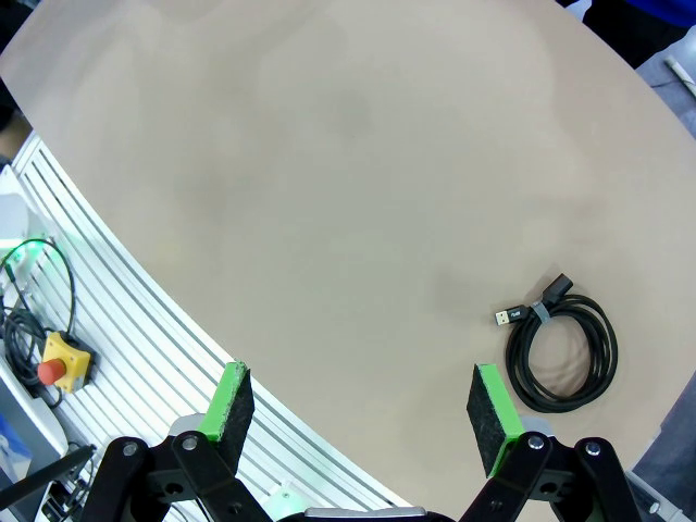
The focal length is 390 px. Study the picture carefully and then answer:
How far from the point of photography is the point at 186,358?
1.803ft

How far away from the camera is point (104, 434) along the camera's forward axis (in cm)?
56.1

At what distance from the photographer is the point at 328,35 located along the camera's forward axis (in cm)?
39.6

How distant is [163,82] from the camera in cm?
40.8

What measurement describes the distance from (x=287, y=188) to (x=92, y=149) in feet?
0.907

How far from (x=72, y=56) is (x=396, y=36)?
0.478 m

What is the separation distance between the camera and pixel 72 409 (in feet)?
1.862

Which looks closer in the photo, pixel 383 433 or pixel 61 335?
pixel 383 433

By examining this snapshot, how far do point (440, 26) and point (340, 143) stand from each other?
0.191 meters

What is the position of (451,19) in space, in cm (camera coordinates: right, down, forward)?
(12.2, -29.8, 38.7)

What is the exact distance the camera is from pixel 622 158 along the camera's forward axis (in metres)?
0.372

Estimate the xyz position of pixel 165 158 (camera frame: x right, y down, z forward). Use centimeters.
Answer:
(-21.0, -12.9, 40.6)

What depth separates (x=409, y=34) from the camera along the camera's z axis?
390 millimetres

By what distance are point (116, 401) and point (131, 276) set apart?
8.56 inches

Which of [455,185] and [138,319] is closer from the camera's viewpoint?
[455,185]

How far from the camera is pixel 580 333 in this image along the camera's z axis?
37.3 cm
